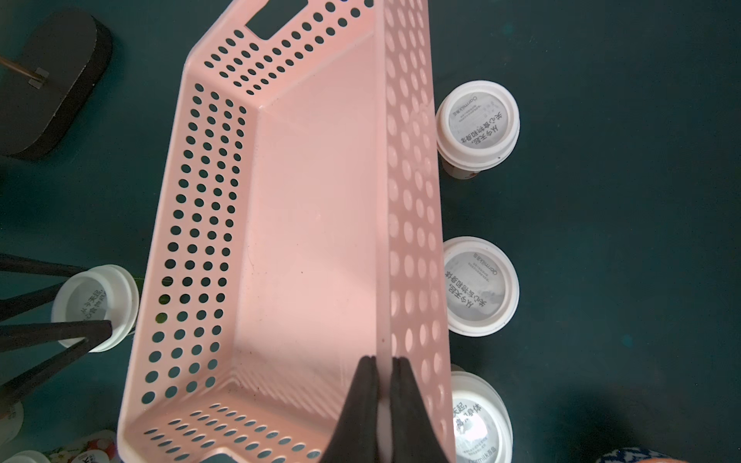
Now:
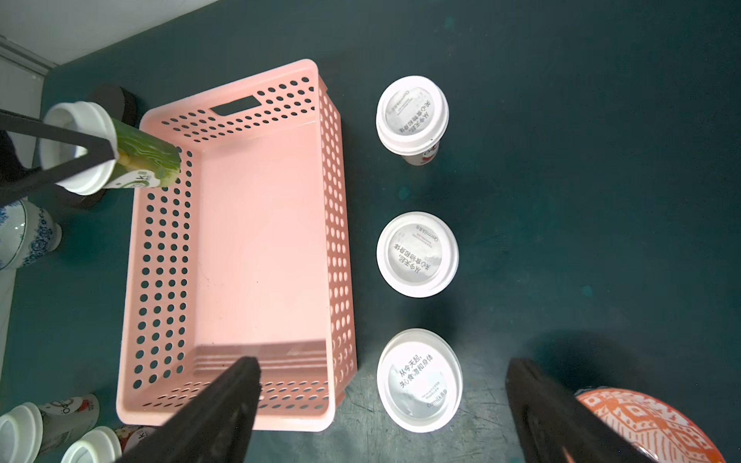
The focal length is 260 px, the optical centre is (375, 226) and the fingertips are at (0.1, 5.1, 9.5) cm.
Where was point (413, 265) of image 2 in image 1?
[464, 298]
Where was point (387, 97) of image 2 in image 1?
[455, 98]
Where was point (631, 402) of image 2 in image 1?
out of view
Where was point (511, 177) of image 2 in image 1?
[560, 210]
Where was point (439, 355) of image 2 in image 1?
[489, 405]
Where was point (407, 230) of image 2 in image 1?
[464, 257]
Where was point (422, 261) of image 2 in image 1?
[474, 294]
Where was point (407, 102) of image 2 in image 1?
[473, 109]
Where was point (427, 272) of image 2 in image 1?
[482, 308]
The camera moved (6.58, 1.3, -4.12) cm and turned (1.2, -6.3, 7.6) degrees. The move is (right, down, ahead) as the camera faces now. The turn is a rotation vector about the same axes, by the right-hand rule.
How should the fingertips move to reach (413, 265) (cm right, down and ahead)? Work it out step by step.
Same point in image 1: (464, 298)
Lens distortion: small
Corrected for the turn = (464, 298) rotated by (-1.2, 6.3, -7.6) degrees = (508, 292)
Shift in x = 508 - 413 = 95 px
Pixels from centre = 508 - 375 = 133 px
Depth = (focal length * move right - pixels from centre * move ahead) / shift = (260 * 6.58 - 133 * (-4.12)) / 95 = (1710.8 - (-547.96)) / 95 = 2258.76 / 95 = 23.8 cm
Right of the camera ≈ 3.4 cm
Down from the camera ≈ 3.3 cm
Offset = (right, down, depth) - fingertips = (3.4, 3.3, 23.8) - (0.1, 5.1, 9.5) = (3.3, -1.8, 14.3) cm
Would the fingertips close on that exact spot? no
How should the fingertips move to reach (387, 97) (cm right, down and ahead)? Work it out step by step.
Same point in image 1: (455, 98)
Lens distortion: small
Corrected for the turn = (455, 98) rotated by (-1.2, 6.3, -7.6) degrees = (468, 89)
Shift in x = 468 - 387 = 81 px
Pixels from centre = 468 - 375 = 93 px
Depth = (focal length * move right - pixels from centre * move ahead) / shift = (260 * 6.58 - 93 * (-4.12)) / 81 = (1710.8 - (-383.16)) / 81 = 2093.96 / 81 = 25.9 cm
Right of the camera ≈ 1.2 cm
Down from the camera ≈ -12.0 cm
Offset = (right, down, depth) - fingertips = (1.2, -12.0, 25.9) - (0.1, 5.1, 9.5) = (1.1, -17.1, 16.4) cm
Would the fingertips close on that exact spot? no
